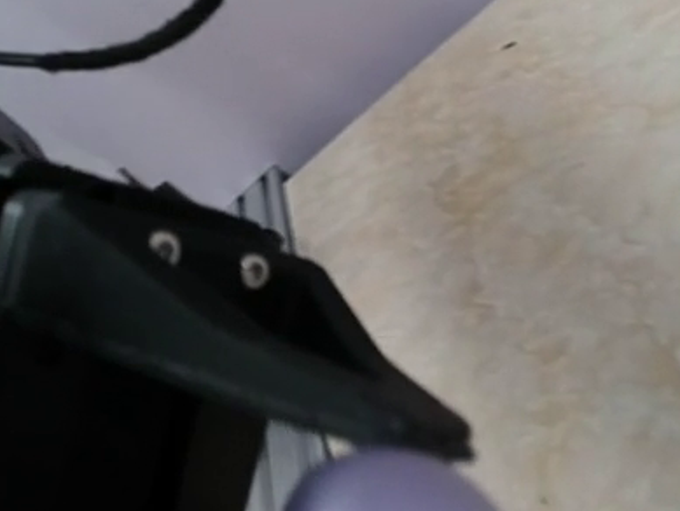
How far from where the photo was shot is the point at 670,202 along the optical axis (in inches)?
16.92

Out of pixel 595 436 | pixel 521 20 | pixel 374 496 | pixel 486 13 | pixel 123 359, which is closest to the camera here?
pixel 374 496

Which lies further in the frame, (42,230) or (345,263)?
(345,263)

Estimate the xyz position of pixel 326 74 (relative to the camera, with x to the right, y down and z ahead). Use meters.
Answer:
(-0.013, -0.162, 0.794)

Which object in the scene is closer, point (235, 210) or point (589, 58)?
point (589, 58)

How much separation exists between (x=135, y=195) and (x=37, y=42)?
0.63m

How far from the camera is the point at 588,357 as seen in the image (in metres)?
0.40

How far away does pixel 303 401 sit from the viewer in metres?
0.12

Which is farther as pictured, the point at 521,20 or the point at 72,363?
the point at 521,20

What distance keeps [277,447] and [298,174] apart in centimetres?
30.7

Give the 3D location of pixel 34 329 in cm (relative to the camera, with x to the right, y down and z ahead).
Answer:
(-5.1, 1.2, 14.5)

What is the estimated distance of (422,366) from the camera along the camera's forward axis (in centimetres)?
48.8

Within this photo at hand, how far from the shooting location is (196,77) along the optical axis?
2.559 ft

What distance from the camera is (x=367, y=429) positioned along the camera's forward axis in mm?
123

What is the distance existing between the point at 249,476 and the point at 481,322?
29.9 centimetres

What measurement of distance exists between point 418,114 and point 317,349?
54.7cm

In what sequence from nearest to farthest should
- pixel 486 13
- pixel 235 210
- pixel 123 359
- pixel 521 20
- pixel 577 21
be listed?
pixel 123 359 < pixel 577 21 < pixel 521 20 < pixel 486 13 < pixel 235 210

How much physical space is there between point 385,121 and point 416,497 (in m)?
0.64

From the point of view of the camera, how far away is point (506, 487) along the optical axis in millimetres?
390

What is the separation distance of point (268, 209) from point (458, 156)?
0.23m

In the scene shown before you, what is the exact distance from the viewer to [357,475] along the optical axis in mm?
98

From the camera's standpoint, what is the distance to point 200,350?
13.0 cm

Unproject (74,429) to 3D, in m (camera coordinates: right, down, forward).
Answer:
(-0.050, 0.032, 0.161)
